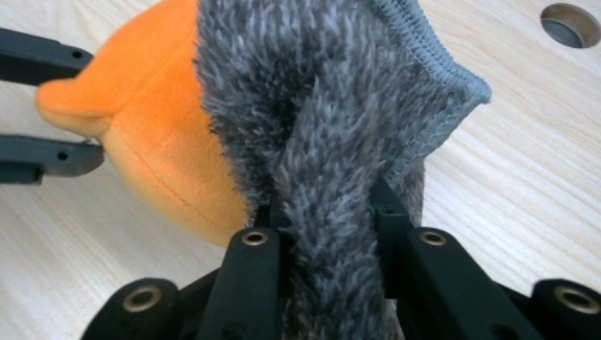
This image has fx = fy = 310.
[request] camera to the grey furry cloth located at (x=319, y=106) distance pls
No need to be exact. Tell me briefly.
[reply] Around 0.07 metres.
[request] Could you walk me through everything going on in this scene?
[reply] A black gripper at the bottom of the view is holding a fuzzy grey cloth with a stitched edge over a pale wood-grain surface. Behind the cloth is a soft, rounded orange object that looks like a plush toy, with two black finger-like parts next to it on the left. A round hole can be seen in the surface at the top right.
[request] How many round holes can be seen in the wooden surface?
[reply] Just one.
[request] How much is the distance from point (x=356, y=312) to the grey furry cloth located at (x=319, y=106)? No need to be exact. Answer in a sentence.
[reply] It comes to 0.05 metres.
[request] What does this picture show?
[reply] A black gripper pinches a shaggy grey cloth in front of a plush orange object on a light wood-grain surface.
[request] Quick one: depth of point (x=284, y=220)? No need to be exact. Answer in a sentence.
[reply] I'd say 0.08 metres.
